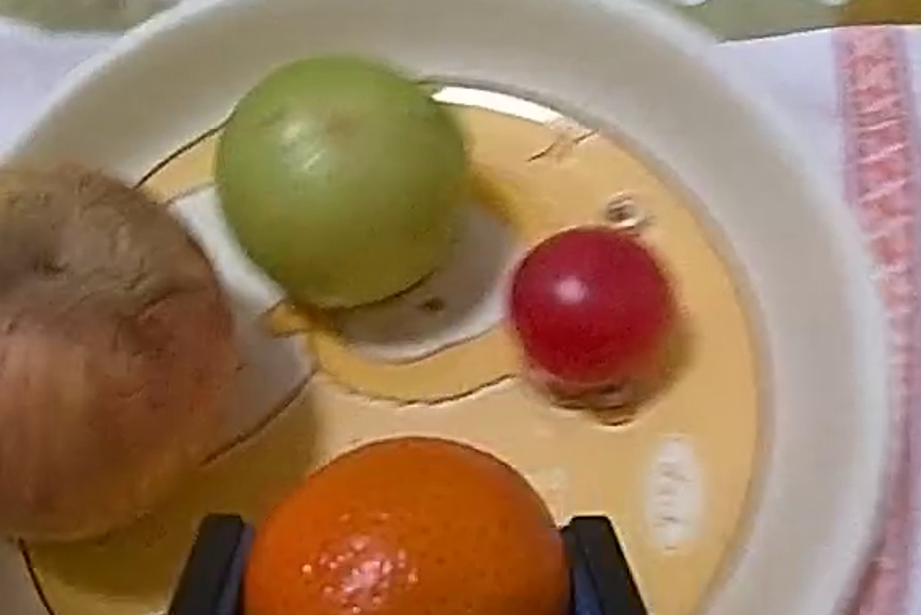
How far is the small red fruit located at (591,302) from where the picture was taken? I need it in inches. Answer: ~7.1 inches
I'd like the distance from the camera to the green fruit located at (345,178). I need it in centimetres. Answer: ~17.9 centimetres
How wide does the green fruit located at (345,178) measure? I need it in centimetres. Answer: ~4.7 centimetres
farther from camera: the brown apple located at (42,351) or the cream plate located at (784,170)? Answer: the cream plate
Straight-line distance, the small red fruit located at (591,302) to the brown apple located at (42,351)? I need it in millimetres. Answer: ~96 millimetres
